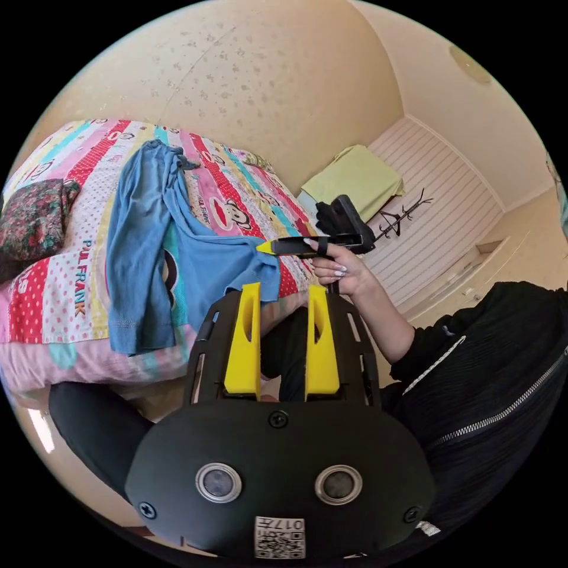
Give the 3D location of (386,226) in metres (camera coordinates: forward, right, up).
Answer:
(1.788, 1.273, 0.791)

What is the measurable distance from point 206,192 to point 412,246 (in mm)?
2363

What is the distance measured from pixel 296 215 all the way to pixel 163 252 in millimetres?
900

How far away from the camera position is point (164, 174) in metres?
0.378

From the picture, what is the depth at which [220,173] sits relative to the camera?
0.721 meters

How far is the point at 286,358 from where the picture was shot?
452mm

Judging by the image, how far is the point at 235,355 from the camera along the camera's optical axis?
0.240 feet

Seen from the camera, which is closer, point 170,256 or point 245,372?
point 245,372

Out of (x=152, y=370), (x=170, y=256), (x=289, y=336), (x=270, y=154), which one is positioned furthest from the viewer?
(x=270, y=154)

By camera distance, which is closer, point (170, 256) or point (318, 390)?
point (318, 390)

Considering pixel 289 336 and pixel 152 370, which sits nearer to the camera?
pixel 152 370

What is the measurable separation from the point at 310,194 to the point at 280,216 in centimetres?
151.7

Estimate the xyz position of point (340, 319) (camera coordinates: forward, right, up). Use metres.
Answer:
(0.093, 0.032, -0.017)

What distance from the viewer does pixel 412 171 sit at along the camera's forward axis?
5.088ft

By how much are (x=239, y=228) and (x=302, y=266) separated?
0.865ft

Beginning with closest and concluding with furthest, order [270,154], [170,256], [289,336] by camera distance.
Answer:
[170,256], [289,336], [270,154]

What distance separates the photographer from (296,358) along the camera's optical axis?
428 mm

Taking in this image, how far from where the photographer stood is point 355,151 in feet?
5.484

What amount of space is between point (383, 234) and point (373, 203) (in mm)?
399

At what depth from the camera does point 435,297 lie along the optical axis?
1561 millimetres

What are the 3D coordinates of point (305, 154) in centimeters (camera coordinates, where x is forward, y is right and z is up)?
(160.1, 23.4, 161.1)

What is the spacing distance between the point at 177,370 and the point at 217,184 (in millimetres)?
721

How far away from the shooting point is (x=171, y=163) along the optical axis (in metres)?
0.410
